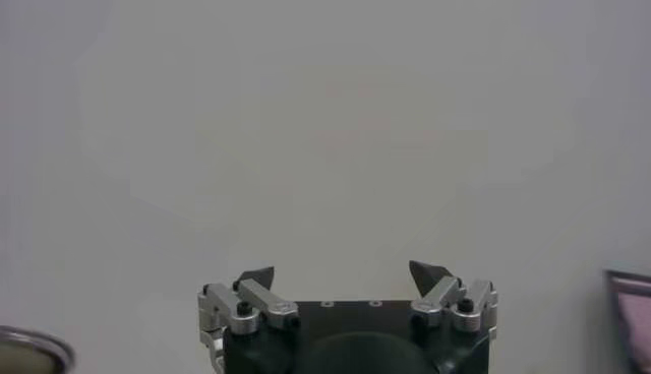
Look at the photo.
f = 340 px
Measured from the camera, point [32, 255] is 579 millimeters away.
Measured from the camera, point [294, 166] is 590 millimeters away.
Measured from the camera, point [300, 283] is 607 millimeters away.
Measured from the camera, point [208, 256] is 599 millimeters away.
